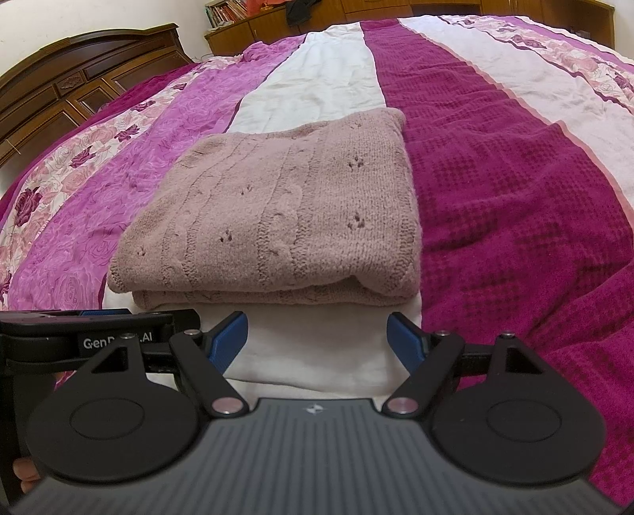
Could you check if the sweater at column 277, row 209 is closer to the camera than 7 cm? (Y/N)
N.
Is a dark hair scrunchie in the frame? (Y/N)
N.
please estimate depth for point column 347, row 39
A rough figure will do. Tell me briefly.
Around 88 cm.
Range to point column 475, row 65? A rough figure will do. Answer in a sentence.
It's 41 cm away.
